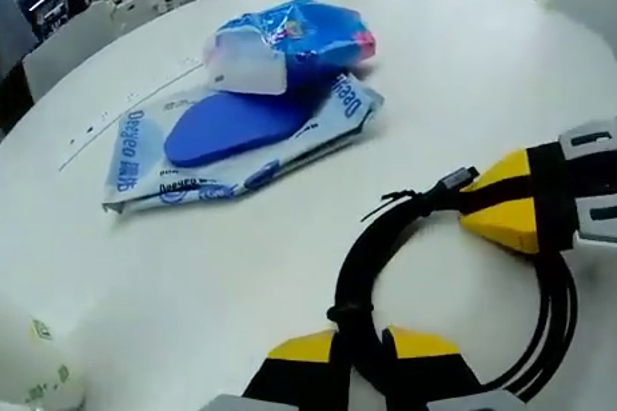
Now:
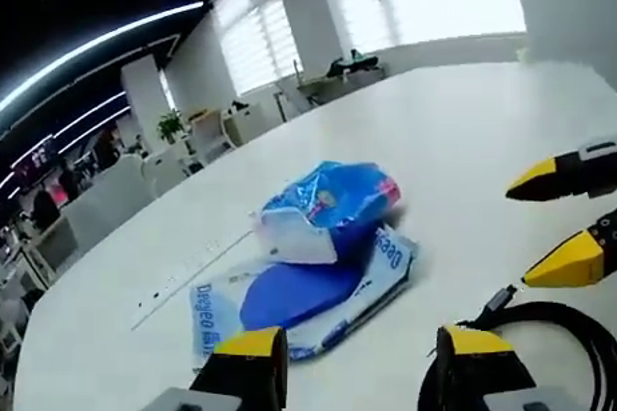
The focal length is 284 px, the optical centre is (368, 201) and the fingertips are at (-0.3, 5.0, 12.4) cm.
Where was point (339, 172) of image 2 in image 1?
[316, 9]
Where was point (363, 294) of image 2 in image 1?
[306, 136]
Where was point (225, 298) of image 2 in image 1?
[154, 125]
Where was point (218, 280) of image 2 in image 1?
[152, 107]
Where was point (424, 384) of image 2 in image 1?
[349, 257]
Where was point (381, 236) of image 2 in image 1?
[342, 82]
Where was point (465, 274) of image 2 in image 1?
[426, 145]
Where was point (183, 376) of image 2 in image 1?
[93, 213]
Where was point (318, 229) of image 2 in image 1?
[275, 52]
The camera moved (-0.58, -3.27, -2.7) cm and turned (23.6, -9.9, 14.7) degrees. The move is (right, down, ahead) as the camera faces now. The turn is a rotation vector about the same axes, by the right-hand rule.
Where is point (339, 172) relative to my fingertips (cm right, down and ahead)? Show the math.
In image 1: (316, 9)
Lens distortion: too large to triangulate
Estimated depth ≈ 29.6 cm
Right of the camera = (x - centre x) * depth / focal length = (339 - 368) * 29.6 / 284 = -3.0 cm
Down from the camera = (y - centre y) * depth / focal length = (172 - 201) * 29.6 / 284 = -3.0 cm
Offset = (right, down, depth) - fingertips = (-3.0, -3.0, 29.6) - (-0.3, 5.0, 12.4) = (-2.7, -8.0, 17.2) cm
Between the fingers? no
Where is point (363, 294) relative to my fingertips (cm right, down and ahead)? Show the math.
In image 1: (306, 136)
Lens distortion: too large to triangulate
Estimated depth ≈ 22.0 cm
Right of the camera ≈ -0.4 cm
Down from the camera ≈ 7.5 cm
Offset = (right, down, depth) - fingertips = (-0.4, 7.5, 22.0) - (-0.3, 5.0, 12.4) = (-0.1, 2.5, 9.6) cm
Between the fingers? no
